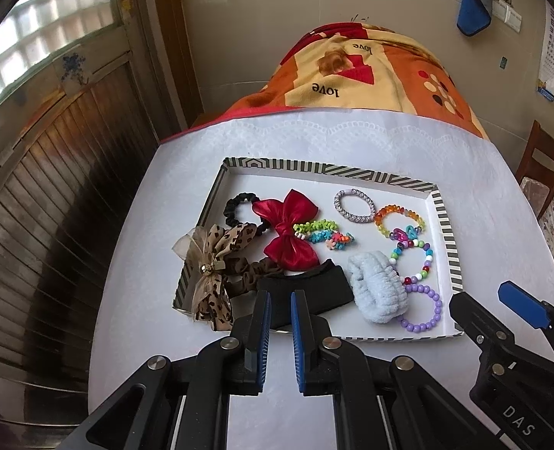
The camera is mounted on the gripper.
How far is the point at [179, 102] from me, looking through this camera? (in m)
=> around 0.592 metres
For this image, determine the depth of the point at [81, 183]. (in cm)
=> around 31.5 centimetres
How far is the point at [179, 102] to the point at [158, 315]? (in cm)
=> around 60.3 centimetres
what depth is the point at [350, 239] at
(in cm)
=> around 28.5 centimetres
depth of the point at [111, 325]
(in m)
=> around 0.236 metres
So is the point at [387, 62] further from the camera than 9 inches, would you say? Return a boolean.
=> true
